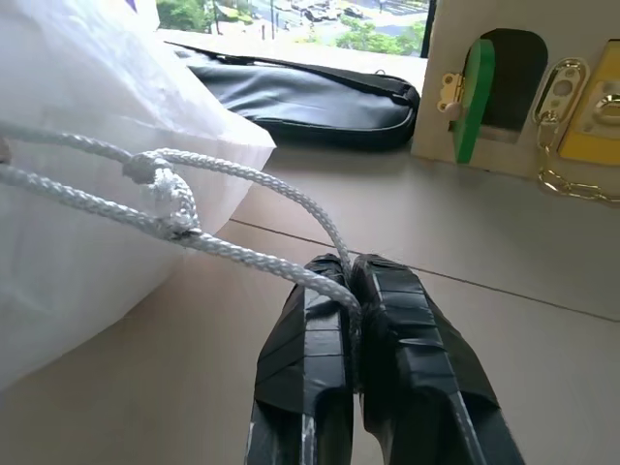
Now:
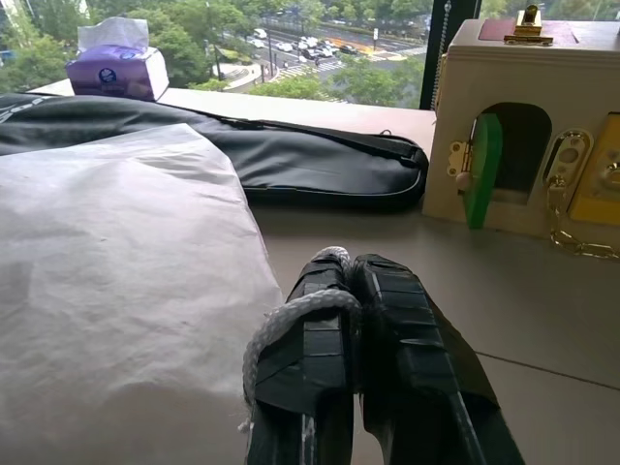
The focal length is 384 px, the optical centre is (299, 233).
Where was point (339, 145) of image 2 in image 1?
[330, 82]
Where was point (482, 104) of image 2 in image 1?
[478, 30]
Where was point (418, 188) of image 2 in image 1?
[407, 125]
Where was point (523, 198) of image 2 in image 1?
[513, 136]
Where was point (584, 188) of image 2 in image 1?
[576, 124]
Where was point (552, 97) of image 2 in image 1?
[550, 22]
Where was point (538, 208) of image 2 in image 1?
[528, 147]
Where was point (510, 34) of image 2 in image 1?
out of view
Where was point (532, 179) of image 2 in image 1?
[524, 115]
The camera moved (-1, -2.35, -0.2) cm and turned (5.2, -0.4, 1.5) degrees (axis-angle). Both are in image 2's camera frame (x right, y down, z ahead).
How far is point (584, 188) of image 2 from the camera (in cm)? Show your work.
In image 1: (576, 124)
Lens distortion: too large to triangulate
Depth ≈ 24.8 cm
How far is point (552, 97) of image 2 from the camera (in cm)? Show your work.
In image 1: (550, 22)
Lens distortion: too large to triangulate
Depth ≈ 23.0 cm
